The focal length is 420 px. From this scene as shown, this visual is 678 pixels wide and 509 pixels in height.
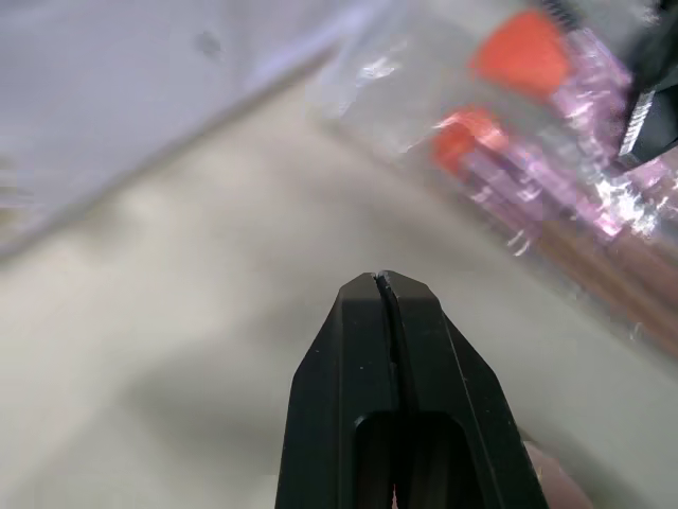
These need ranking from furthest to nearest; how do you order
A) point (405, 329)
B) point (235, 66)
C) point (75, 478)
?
point (235, 66) > point (75, 478) > point (405, 329)

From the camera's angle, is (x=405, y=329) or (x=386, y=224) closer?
(x=405, y=329)

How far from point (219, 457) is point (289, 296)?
0.047 meters

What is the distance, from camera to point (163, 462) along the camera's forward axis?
0.327 feet

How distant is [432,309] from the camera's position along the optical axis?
0.073 metres

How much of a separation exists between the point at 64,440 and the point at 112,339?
2.6 cm

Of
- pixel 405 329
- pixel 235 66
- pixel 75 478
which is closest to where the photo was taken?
pixel 405 329

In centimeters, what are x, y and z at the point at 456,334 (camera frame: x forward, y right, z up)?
(7.1, 2.0, -1.4)

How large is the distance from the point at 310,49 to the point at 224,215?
2.86 inches

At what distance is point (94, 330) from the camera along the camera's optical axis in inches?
4.54

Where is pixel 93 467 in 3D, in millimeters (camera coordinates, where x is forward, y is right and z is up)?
(98, -58, -51)

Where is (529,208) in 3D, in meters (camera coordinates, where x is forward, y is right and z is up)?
(0.153, 0.071, 0.016)

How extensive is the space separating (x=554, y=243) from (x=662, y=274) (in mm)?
40

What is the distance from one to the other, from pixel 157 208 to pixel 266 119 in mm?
54

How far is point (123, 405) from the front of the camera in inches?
4.15

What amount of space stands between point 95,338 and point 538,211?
0.151 metres

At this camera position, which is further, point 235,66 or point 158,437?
point 235,66

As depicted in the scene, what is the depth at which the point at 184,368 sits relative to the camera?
0.112 m

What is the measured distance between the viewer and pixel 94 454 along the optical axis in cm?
9.9

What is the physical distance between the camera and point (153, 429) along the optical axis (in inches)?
4.06

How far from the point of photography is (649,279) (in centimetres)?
14.3

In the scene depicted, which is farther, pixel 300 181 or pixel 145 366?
pixel 300 181

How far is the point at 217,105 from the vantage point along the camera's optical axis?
0.135 meters
